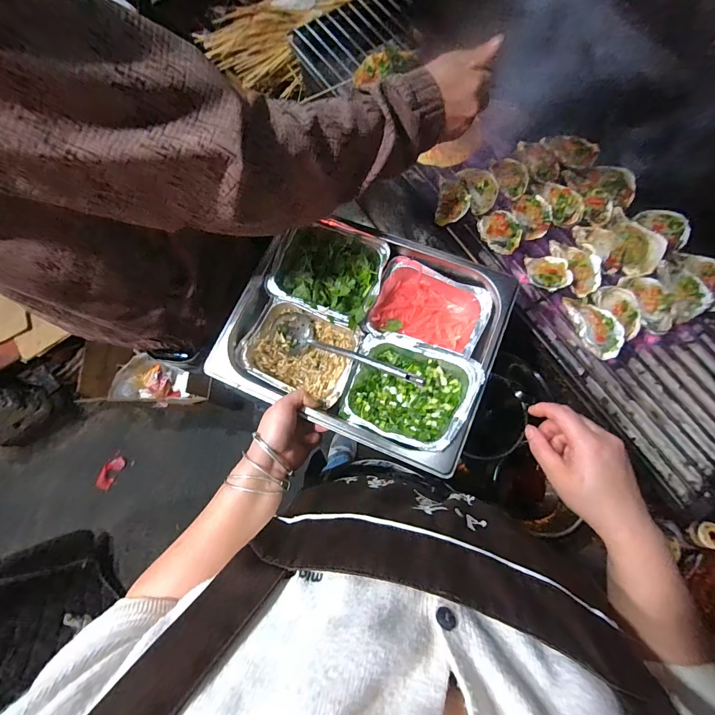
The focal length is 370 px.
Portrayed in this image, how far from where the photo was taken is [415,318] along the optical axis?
1.675 ft

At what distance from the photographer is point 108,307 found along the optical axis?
1.494 feet

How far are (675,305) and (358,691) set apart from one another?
61.1 cm

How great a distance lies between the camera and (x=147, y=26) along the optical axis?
26.2cm

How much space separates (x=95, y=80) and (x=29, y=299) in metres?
0.33

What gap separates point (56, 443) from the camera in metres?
1.50

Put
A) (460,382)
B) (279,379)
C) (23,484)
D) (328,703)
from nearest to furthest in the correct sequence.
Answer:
(328,703) < (460,382) < (279,379) < (23,484)

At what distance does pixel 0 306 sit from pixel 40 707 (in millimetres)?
1404

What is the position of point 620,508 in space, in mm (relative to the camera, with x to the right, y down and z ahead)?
(218, 125, 306)

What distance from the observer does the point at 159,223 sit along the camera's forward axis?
352 millimetres

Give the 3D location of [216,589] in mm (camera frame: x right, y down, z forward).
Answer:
(-74, 122, 195)

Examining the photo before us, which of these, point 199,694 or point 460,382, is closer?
point 199,694

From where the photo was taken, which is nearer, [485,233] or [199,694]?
[199,694]

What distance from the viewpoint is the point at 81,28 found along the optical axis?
0.764 ft

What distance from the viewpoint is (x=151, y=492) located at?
1.44 metres

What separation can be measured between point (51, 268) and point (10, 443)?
4.931ft

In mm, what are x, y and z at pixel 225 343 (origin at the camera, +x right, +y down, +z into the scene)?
(-166, -17, 465)

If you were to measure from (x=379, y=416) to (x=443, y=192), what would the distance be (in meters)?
0.36

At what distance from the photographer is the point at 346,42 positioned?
737 millimetres

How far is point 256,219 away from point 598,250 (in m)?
0.48

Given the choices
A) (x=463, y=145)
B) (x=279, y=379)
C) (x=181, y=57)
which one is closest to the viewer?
(x=181, y=57)

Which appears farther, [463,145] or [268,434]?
[463,145]

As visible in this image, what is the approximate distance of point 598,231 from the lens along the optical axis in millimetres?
548
